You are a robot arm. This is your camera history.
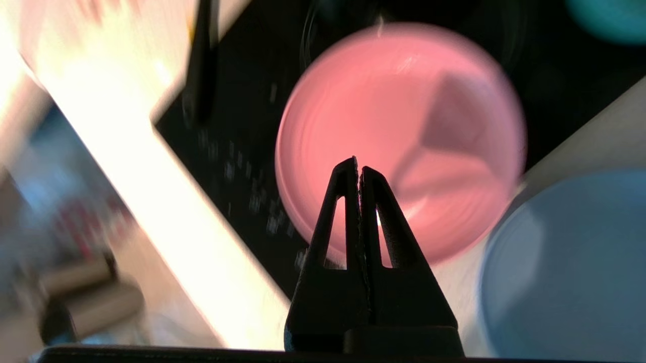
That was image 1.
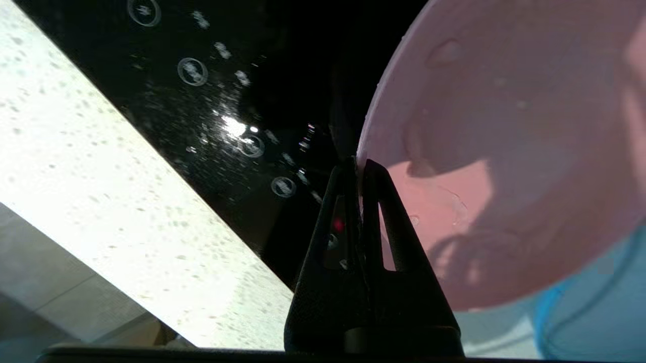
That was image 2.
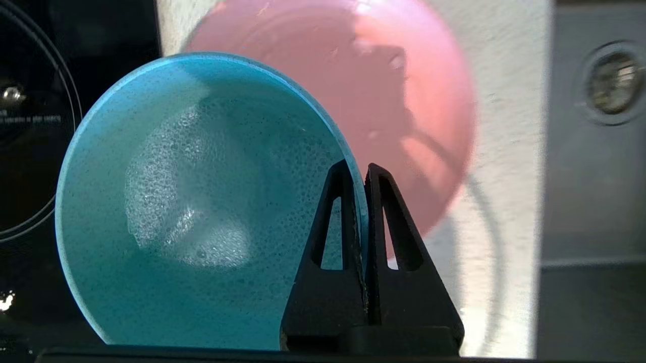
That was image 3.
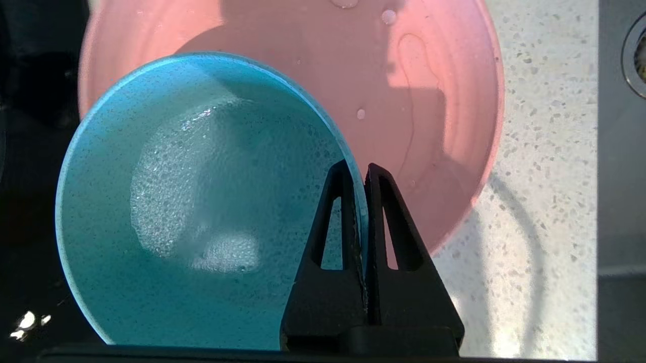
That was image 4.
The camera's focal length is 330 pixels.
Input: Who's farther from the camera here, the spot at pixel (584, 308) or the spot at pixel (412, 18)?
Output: the spot at pixel (584, 308)
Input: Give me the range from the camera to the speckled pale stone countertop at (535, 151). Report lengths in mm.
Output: 189 mm
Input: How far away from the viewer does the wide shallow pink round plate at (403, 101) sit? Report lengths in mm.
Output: 179 mm
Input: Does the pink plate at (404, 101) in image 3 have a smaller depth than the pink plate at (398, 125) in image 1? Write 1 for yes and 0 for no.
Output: 1
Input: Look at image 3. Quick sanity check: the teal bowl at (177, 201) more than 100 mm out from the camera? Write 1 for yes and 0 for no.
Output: 1
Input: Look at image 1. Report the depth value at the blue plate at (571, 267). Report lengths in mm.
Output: 256 mm
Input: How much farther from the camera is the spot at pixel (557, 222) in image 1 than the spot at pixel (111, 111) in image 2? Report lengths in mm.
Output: 85 mm
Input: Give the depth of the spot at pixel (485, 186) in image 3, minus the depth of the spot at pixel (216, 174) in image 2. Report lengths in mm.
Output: 70 mm
